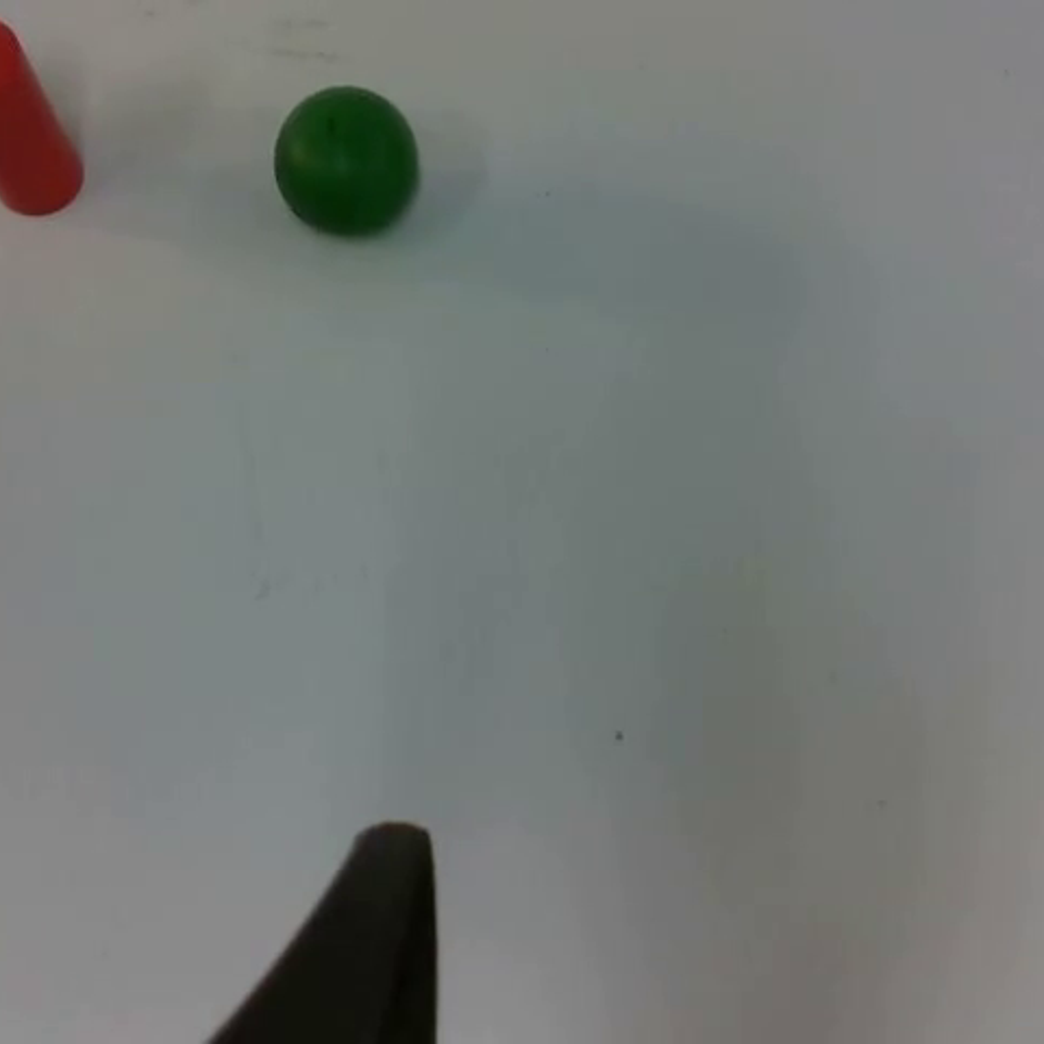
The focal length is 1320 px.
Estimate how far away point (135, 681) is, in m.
0.381
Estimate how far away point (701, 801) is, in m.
0.365
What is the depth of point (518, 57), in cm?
45.0
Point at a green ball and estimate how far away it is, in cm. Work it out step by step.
Pixel: (346, 146)
Endpoints: (346, 88), (346, 233)
Span in pixels = 233 - 88 = 145 px
True span ~ 4.2 cm
Distance = focal length * true span / span in pixels = 1320 * 4.2 / 145 = 38.2 cm
